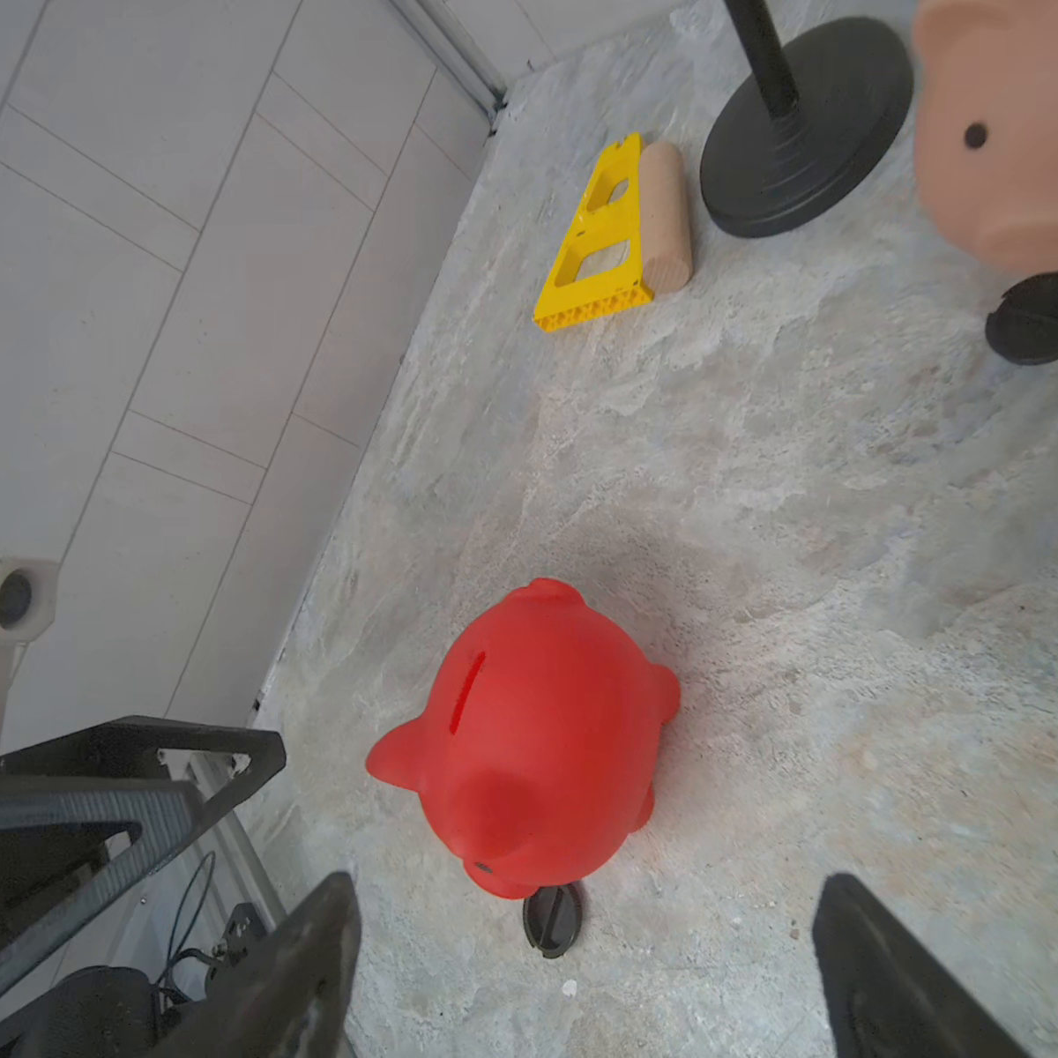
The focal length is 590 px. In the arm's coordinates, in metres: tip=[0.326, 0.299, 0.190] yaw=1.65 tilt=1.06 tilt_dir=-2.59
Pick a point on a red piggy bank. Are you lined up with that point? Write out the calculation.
Red piggy bank: at (527, 755)
Spot straight below the gripper: (887, 873)
Offset right in the picture ≈ -0.095 m
Offset up in the picture ≈ 0.037 m
Picture right, in the arm's axes = (cos(yaw), sin(yaw)) = (cos(1.65), sin(1.65)) = (-0.079, 0.997)
Picture up, in the arm's axes = (-sin(yaw), cos(yaw)) = (-0.997, -0.079)
Move = offset right × picture right + offset up × picture up = -0.095 × (-0.079, 0.997) + 0.037 × (-0.997, -0.079) = (-0.029, -0.098) m
Goal = tip + move = (0.326, 0.299) + (-0.029, -0.098) = (0.297, 0.201) m
Length of the move = √((-0.029)² + (-0.098)²) = 0.102 m
Lined up (within 0.02 m)? 0.102 ≥ 0.02, so no
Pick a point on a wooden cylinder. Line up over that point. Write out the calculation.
Wooden cylinder: at (668, 251)
Spot straight below the gripper: (887, 873)
Offset right in the picture ≈ -0.056 m
Offset up in the picture ≈ 0.310 m
Picture right, in the arm's axes = (cos(yaw), sin(yaw)) = (cos(1.65), sin(1.65)) = (-0.079, 0.997)
Picture up, in the arm's axes = (-sin(yaw), cos(yaw)) = (-0.997, -0.079)
Move = offset right × picture right + offset up × picture up = -0.056 × (-0.079, 0.997) + 0.310 × (-0.997, -0.079) = (-0.305, -0.080) m
Goal = tip + move = (0.326, 0.299) + (-0.305, -0.080) = (0.021, 0.219) m
Length of the move = √((-0.305)² + (-0.080)²) = 0.315 m
Lined up before the move (within 0.02 m)? 0.315 ≥ 0.02, so no
